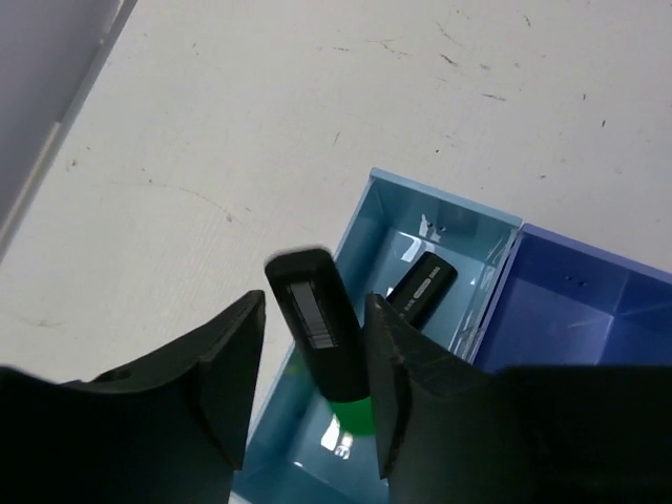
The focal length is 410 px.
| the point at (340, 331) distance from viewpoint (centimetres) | 14.1 |
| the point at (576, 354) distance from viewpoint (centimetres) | 22.8 |
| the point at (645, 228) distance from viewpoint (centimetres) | 23.9 |
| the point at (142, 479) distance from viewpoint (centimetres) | 6.4 |
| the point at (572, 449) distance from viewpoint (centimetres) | 3.1 |
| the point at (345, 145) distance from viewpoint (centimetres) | 29.3 |
